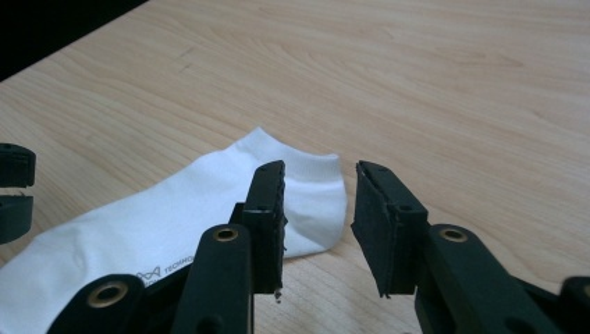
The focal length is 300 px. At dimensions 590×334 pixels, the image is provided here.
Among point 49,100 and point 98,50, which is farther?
point 98,50

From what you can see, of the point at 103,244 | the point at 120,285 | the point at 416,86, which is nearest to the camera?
the point at 120,285

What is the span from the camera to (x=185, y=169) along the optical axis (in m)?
0.186

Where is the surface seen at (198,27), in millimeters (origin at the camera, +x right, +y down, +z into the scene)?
(-103, -149, 322)

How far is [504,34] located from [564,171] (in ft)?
0.473

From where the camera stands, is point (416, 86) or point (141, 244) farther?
point (416, 86)

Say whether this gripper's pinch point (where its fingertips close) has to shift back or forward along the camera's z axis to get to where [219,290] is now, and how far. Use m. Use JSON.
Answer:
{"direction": "back", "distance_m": 0.058}

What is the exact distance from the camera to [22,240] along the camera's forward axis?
0.178 meters

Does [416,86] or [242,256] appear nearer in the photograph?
[242,256]

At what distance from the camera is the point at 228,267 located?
0.061 m

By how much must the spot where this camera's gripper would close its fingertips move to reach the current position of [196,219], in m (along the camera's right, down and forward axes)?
(-0.063, 0.023, 0.055)

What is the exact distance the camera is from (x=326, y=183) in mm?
167

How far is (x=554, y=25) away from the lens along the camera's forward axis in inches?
9.67

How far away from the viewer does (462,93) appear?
0.209 metres

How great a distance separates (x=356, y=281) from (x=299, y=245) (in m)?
0.032

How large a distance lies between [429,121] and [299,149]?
8.6 centimetres

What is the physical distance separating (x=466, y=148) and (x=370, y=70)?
0.319 ft

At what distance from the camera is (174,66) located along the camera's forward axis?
27.8 centimetres

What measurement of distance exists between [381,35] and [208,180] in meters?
0.200

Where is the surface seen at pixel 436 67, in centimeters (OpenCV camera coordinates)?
(10.8, -7.6, 23.0)

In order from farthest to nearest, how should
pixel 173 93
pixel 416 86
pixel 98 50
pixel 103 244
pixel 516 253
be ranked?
pixel 98 50 → pixel 173 93 → pixel 416 86 → pixel 103 244 → pixel 516 253

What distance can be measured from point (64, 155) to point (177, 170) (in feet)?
0.313

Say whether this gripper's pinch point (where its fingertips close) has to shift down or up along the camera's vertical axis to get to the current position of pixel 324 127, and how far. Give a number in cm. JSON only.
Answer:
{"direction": "up", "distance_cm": 3.3}

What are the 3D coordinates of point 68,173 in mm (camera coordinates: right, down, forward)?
(-156, 5, 208)

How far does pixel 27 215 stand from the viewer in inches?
5.47

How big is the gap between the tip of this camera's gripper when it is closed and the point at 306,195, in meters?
0.048

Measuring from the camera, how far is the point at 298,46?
0.272m
